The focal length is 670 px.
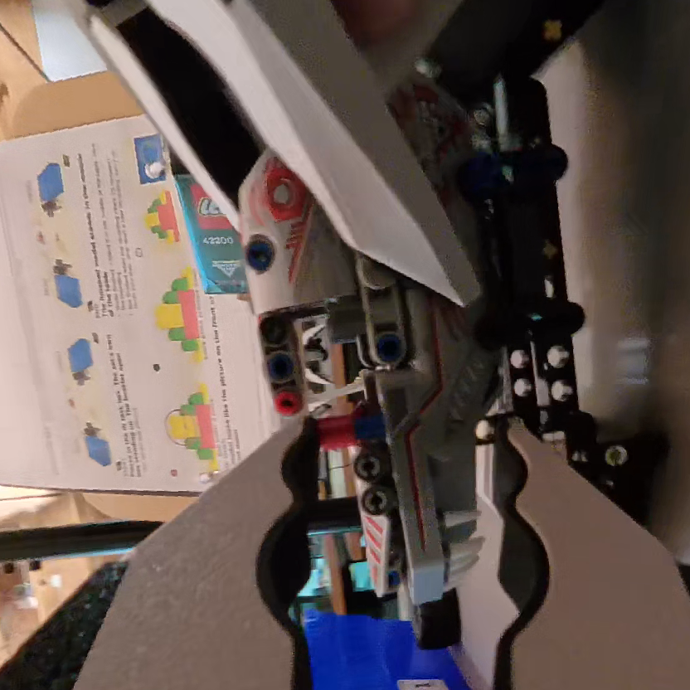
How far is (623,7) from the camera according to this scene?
0.175 metres

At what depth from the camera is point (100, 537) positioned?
90.4cm

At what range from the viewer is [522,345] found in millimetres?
153

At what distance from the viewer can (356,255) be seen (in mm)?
148

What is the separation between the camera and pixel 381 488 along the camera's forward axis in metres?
0.148

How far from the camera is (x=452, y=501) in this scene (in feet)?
0.487

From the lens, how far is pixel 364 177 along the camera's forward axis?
0.438 feet

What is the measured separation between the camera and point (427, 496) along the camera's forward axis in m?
0.145
